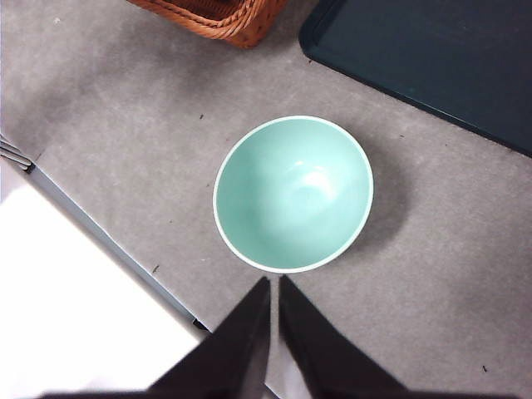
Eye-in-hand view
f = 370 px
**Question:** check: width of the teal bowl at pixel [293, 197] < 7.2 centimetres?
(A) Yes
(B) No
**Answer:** (B) No

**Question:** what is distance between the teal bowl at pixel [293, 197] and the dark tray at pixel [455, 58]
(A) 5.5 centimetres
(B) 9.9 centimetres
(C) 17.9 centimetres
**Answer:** (C) 17.9 centimetres

